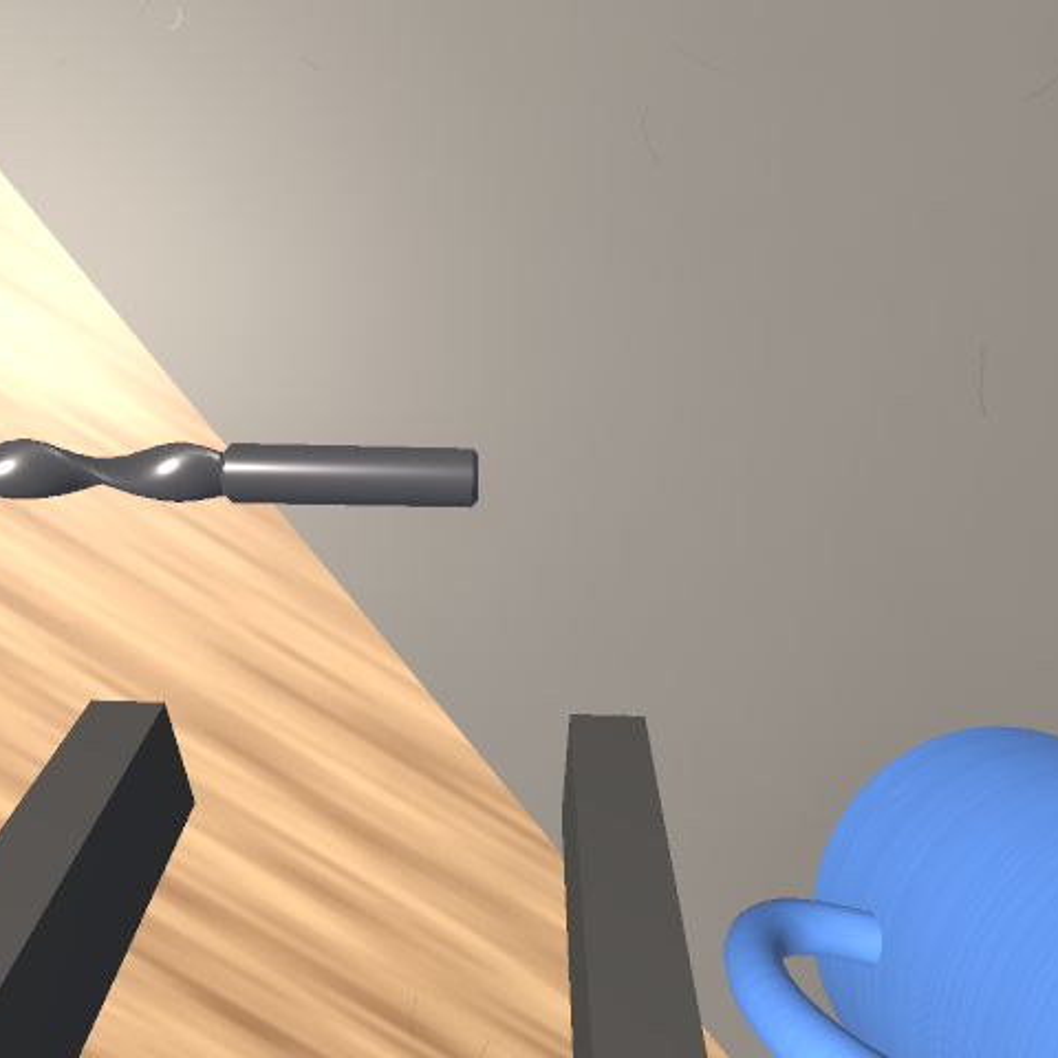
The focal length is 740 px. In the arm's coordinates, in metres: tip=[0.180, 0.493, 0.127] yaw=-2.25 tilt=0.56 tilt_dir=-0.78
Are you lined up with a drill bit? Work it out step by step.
Drill bit: at (212, 472)
Spot straight below the gripper: (405, 682)
Error right in the picture: about -0.040 m
Error up in the picture: about 0.045 m
Picture right, in the arm's axes = (cos(yaw), sin(yaw)) = (cos(-2.25), sin(-2.25)) = (-0.628, -0.778)
Picture up, in the arm's axes = (-sin(yaw), cos(yaw)) = (0.778, -0.628)
Move = error right * picture right + error up * picture up = -0.040 * (-0.628, -0.778) + 0.045 * (0.778, -0.628) = (0.060, 0.003) m
Goal = tip + move = (0.180, 0.493) + (0.060, 0.003) = (0.240, 0.496) m
Length of the move = sqrt(0.060^2 + 0.003^2) = 0.060 m
Lined up (within 0.02 m)? 0.060 >= 0.02, so no
